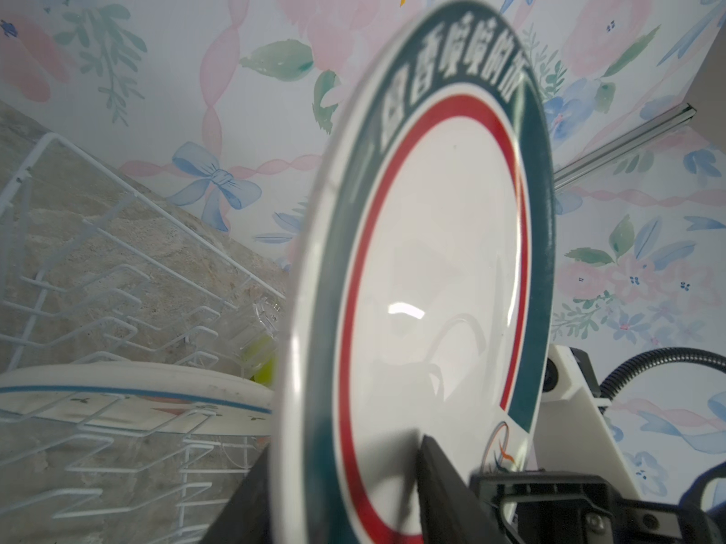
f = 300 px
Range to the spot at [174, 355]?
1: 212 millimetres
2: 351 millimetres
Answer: 2
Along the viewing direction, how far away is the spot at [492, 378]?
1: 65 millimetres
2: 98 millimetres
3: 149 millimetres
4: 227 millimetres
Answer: 3
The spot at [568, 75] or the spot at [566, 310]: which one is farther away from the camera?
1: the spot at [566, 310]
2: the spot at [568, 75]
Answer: 1
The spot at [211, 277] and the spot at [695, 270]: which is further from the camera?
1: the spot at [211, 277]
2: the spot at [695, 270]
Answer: 2
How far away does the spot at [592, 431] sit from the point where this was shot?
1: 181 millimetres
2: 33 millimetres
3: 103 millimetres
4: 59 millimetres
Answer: 1
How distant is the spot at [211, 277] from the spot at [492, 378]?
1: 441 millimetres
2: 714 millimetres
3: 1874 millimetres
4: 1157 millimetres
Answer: 1
